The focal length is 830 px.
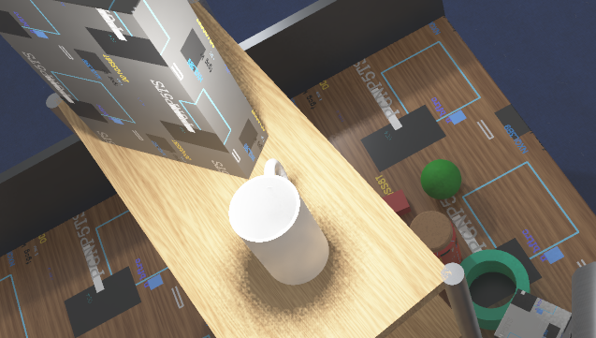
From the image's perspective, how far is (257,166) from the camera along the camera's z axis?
2.872 feet

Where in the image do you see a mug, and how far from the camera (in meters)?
[269,216], 0.798 meters

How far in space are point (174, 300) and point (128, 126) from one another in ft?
2.033

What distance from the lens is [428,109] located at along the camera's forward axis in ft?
4.811

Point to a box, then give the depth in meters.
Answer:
(117, 50), 0.705 meters

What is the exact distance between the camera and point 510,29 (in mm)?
2260

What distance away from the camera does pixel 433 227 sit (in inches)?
47.53

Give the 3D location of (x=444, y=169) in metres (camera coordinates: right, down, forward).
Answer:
(0.237, 0.002, 1.328)

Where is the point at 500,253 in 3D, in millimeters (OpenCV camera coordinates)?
(308, 129, 1255)

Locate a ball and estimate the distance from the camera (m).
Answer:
(441, 179), 1.324 m

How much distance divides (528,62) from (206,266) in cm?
158.1

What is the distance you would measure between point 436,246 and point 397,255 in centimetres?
42.2

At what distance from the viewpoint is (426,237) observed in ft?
3.949

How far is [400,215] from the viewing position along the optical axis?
138.3 centimetres

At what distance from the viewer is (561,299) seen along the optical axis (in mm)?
1245

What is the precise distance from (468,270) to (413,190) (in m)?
0.196

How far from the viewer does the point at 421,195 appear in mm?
1391
